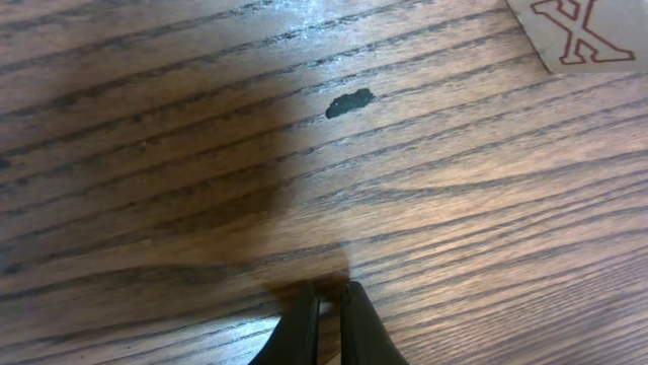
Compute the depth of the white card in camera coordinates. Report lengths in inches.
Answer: 3.2 inches.
